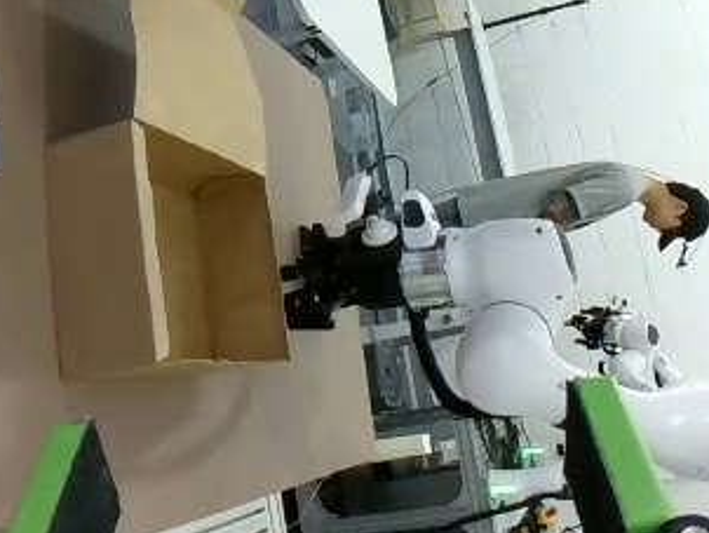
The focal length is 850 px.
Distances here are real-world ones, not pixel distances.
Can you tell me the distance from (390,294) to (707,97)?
12.286 ft

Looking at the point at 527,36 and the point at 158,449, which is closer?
the point at 158,449

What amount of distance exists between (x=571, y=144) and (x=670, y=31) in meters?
0.818

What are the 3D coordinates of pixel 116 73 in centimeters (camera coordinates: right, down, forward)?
(-21.8, -17.4, 74.5)

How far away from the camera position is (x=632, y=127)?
4.229m

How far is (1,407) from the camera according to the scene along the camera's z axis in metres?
0.535

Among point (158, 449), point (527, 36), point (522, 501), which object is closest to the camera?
point (158, 449)

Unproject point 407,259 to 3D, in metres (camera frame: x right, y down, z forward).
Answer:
(0.056, -0.007, 0.907)

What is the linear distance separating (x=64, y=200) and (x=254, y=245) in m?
0.243

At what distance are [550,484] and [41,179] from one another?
7.969 ft

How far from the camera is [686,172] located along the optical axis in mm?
4105

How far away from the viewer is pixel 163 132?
648mm

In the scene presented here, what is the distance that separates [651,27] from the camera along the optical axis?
424.0 cm

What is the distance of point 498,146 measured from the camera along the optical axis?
3454 millimetres

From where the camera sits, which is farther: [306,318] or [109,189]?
[306,318]

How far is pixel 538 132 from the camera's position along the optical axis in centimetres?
440.6

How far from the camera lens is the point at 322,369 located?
43.70 inches

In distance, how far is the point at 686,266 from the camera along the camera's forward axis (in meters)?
4.051

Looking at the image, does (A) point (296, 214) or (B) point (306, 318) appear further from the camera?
(A) point (296, 214)

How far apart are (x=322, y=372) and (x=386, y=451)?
0.578 m

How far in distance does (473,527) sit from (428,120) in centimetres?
244.5

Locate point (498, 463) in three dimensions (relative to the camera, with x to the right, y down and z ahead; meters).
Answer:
(0.490, 0.674, 2.825)

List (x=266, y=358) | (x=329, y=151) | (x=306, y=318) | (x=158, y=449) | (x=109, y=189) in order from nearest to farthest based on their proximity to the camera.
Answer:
(x=109, y=189) < (x=158, y=449) < (x=266, y=358) < (x=306, y=318) < (x=329, y=151)
